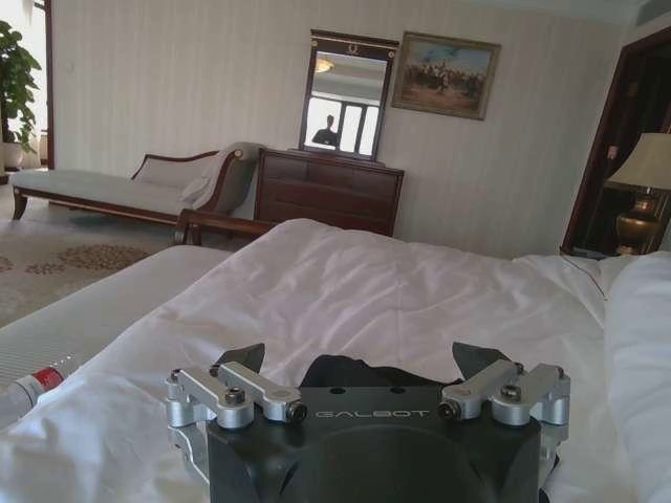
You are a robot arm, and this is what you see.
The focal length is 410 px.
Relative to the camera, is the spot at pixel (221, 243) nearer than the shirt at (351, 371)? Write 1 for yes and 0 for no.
0

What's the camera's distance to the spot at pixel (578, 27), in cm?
323.3 cm

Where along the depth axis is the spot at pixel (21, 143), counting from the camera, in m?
4.604 m

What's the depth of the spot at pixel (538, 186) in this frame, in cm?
354.7 cm

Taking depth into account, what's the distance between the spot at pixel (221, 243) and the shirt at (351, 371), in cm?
316.3 cm

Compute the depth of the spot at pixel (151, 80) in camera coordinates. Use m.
3.599 m

